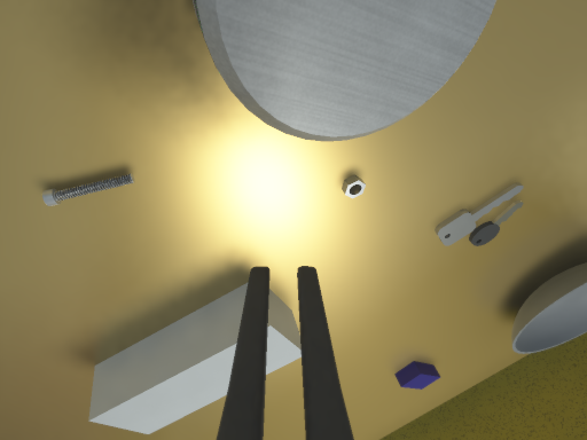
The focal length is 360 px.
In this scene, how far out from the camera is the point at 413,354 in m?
0.357

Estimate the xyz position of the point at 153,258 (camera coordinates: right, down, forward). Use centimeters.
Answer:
(-6.8, 1.9, 17.6)

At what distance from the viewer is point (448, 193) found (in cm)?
20.6

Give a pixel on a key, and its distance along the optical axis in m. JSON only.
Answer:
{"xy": [467, 219], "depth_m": 0.222}

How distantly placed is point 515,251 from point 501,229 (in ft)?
0.133

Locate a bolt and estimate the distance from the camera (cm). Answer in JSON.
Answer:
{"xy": [84, 189], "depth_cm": 13.7}

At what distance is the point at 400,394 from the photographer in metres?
0.432

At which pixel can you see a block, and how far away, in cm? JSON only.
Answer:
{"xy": [185, 364], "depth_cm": 19.4}

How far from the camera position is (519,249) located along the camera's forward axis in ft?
0.899

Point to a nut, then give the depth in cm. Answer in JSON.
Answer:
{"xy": [355, 189], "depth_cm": 18.1}

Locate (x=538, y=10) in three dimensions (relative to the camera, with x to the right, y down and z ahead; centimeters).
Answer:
(9.8, -8.4, 14.5)

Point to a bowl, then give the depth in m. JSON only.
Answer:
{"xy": [556, 317], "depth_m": 0.374}

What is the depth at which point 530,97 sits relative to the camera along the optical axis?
17.5 centimetres

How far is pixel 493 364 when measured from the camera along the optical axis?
0.458 m

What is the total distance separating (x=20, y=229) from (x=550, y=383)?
0.619 meters

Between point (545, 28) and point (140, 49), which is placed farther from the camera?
point (545, 28)

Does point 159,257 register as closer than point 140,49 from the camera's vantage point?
No

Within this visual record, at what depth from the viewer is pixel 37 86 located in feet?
0.375

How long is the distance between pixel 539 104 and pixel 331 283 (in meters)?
0.148

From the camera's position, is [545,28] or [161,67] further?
[545,28]

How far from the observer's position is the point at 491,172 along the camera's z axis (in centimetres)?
20.4

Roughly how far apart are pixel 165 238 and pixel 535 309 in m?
0.299
